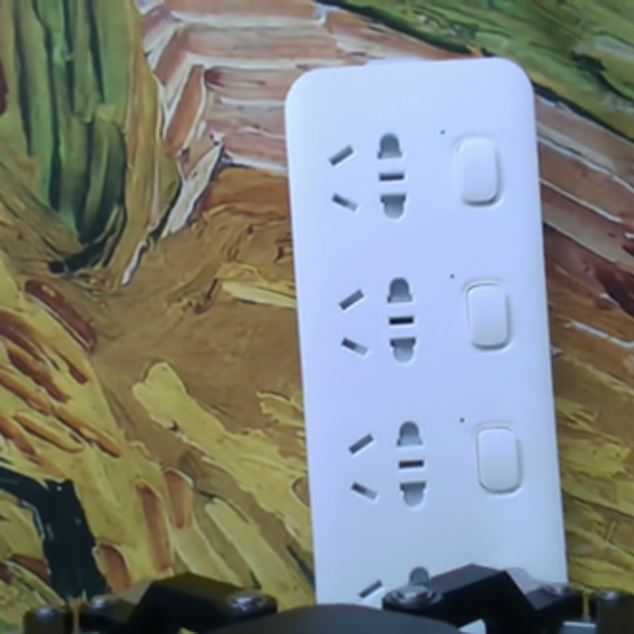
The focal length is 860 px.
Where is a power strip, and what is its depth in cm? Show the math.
Pixel: (412, 159)
Edges: (301, 339), (546, 322)
Size in the image = √((546 - 301)² + (339 - 322)²) = 246 px
True size ≈ 7.1 cm
Depth = focal length · true size / size in the image = 860 · 7.1 / 246 = 24.8 cm
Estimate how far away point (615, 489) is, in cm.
28.0
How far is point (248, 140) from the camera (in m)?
0.276
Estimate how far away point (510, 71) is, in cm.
25.2
